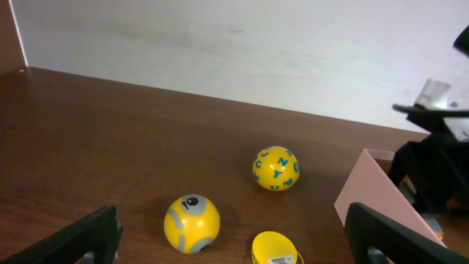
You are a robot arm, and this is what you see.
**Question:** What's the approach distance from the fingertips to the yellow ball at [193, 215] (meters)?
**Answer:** approx. 0.098 m

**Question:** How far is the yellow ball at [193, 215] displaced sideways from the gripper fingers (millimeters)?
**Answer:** 40 mm left

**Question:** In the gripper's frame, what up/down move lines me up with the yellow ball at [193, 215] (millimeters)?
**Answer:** 100 mm down

